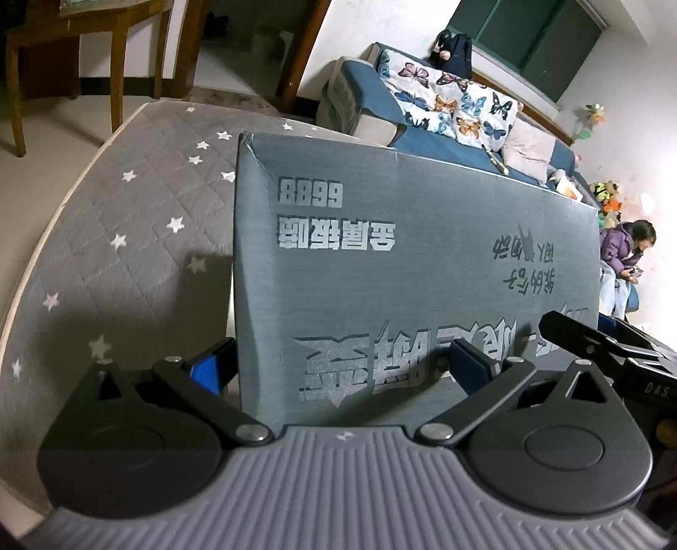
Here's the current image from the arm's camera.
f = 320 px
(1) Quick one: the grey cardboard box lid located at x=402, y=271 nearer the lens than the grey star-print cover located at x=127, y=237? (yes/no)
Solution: Yes.
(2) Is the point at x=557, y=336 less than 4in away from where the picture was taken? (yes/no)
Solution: No.
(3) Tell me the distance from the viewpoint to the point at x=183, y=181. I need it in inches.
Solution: That's 15.8in.
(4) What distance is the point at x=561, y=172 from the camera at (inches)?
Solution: 93.3in, roughly.
